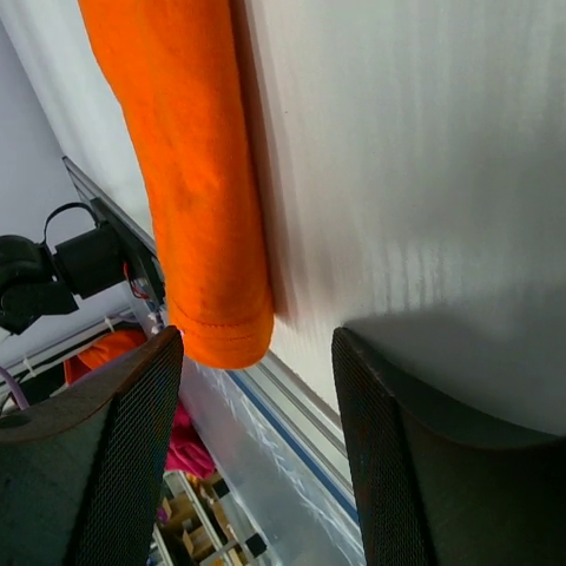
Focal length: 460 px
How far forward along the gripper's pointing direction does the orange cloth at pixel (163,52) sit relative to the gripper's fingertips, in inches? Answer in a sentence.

The along-axis distance from the fingertips to the orange cloth at pixel (163,52) works out to 1.5 in.

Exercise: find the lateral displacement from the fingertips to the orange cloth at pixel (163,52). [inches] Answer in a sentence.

The left/right gap between the gripper fingers and the orange cloth at pixel (163,52) measures 0.9 in left.

